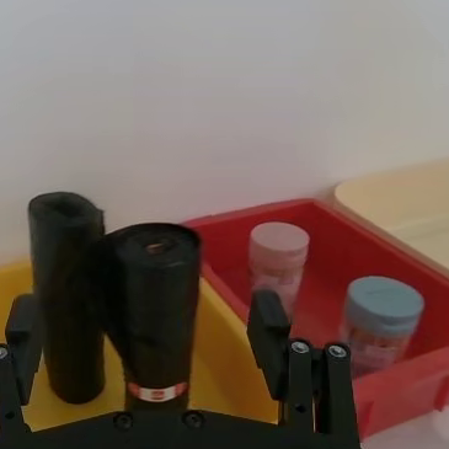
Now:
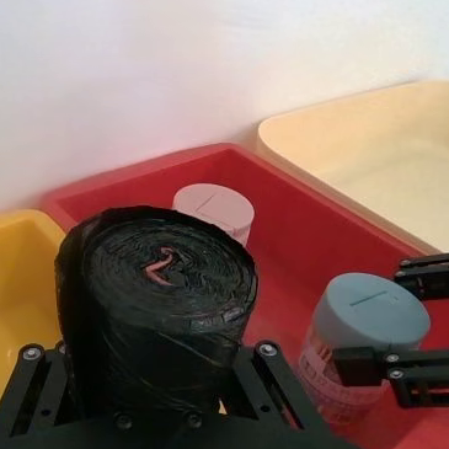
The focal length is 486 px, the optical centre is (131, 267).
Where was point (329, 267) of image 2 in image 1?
hidden
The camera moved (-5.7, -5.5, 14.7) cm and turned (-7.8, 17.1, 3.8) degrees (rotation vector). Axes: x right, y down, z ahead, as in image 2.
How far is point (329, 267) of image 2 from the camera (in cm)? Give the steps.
Match in image 1: hidden, so can't triangulate
Estimated depth ≈ 35.7 cm
